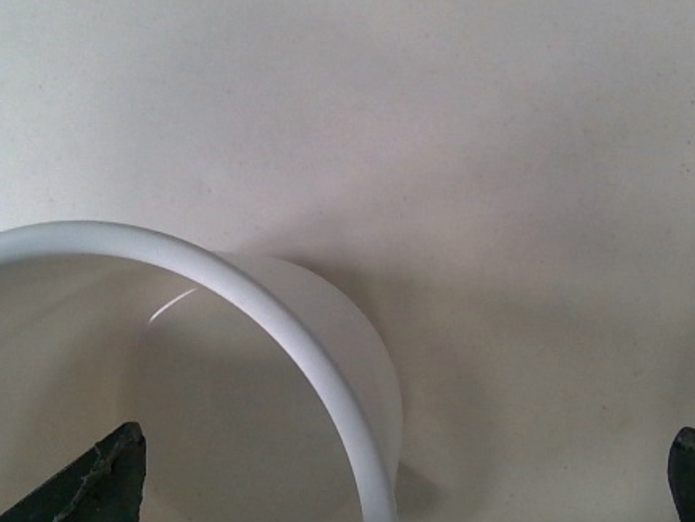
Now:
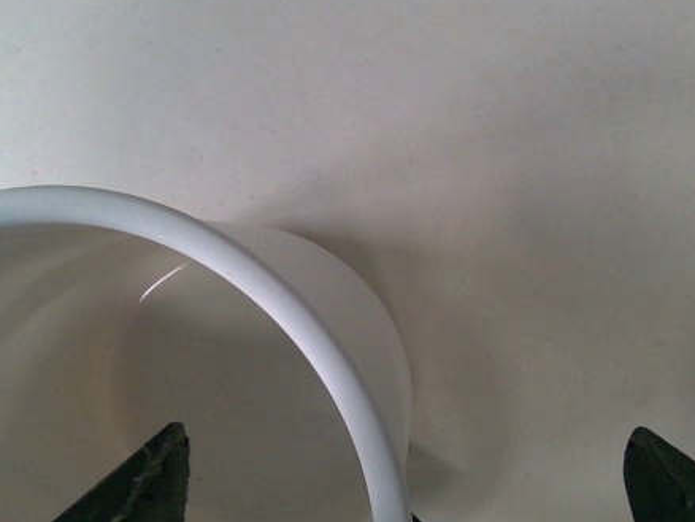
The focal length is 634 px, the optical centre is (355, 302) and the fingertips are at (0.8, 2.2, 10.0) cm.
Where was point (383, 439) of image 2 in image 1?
[372, 451]
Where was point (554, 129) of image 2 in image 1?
[538, 171]
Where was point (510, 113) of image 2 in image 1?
[497, 156]
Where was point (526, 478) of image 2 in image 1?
[509, 498]
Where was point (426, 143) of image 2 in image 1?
[419, 182]
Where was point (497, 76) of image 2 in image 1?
[486, 122]
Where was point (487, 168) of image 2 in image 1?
[476, 206]
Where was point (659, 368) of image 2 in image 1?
[635, 396]
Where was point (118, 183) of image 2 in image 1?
[130, 213]
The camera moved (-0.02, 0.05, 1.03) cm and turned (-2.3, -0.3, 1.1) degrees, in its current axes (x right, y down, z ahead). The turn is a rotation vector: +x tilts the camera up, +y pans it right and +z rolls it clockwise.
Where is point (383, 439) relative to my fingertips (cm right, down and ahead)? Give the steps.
Match in image 1: (372, 451)
Lens distortion: small, but the shift is too small to rely on once the turn is undone
Depth ≈ 7.6 cm
Right of the camera = (x - centre x) * depth / focal length = (383 - 355) * 7.6 / 634 = 0.3 cm
Down from the camera = (y - centre y) * depth / focal length = (439 - 302) * 7.6 / 634 = 1.6 cm
Offset = (right, down, depth) - fingertips = (0.3, 1.6, 7.6) - (0.8, 2.2, 10.0) = (-0.5, -0.6, -2.4) cm
Is that point where the fingertips would close? maybe
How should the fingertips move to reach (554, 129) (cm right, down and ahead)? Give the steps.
Match in image 1: (538, 171)
Lens distortion: small
Corrected for the turn = (538, 171) rotated by (2.3, 0.3, -1.1) degrees = (540, 140)
Shift in x = 540 - 554 = -14 px
Pixels from centre = 540 - 355 = 185 px
Depth = (focal length * move right - pixels from centre * move ahead) / shift = (634 * (-0.02) - 185 * 1.03) / (-14) = (-12.68 - 190.55) / (-14) = -203.23 / (-14) = 14.5 cm
Right of the camera = (x - centre x) * depth / focal length = (554 - 355) * 14.5 / 634 = 4.6 cm
Down from the camera = (y - centre y) * depth / focal length = (129 - 302) * 14.5 / 634 = -4.0 cm
Offset = (right, down, depth) - fingertips = (4.6, -4.0, 14.5) - (0.8, 2.2, 10.0) = (3.8, -6.2, 4.5) cm
Is that point where the fingertips would close? no
